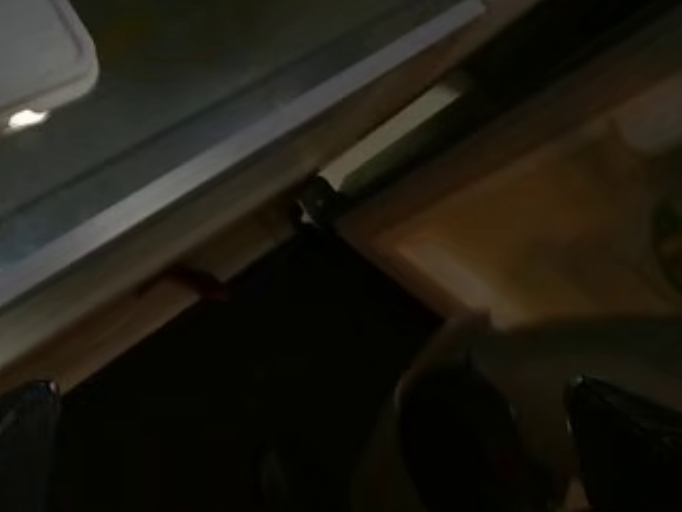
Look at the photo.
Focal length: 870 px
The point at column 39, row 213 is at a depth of 40.5 cm.
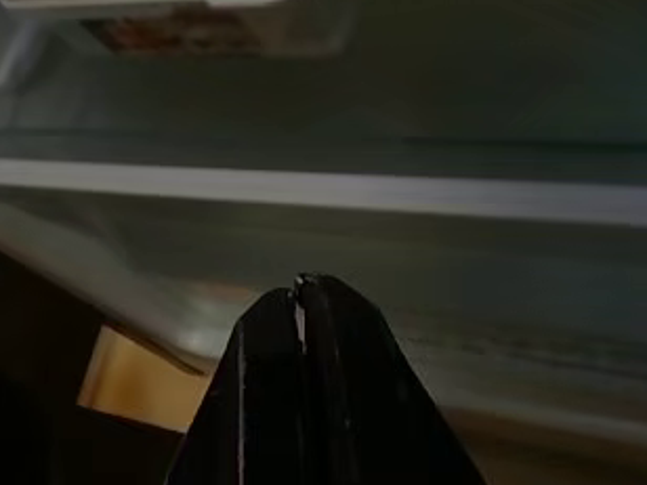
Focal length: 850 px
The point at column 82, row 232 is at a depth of 37.4 cm.
